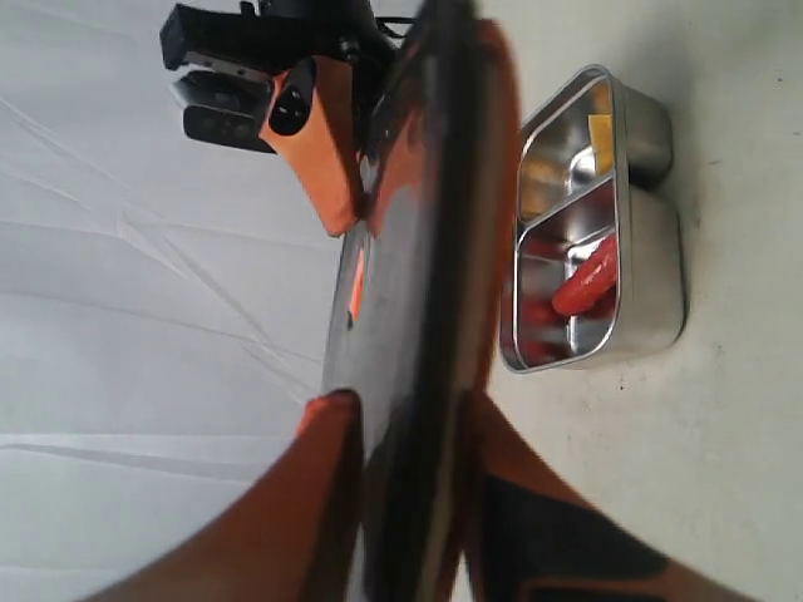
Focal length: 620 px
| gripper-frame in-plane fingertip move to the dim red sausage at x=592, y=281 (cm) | right: 15; down: 10 |
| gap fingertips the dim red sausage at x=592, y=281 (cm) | 38 |
